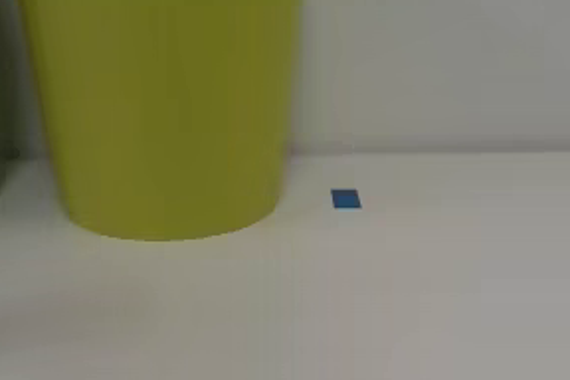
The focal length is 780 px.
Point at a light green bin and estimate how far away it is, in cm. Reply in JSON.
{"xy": [161, 18], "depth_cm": 43.0}
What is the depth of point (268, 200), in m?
0.527
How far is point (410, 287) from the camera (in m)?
0.431
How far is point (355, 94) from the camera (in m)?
0.633
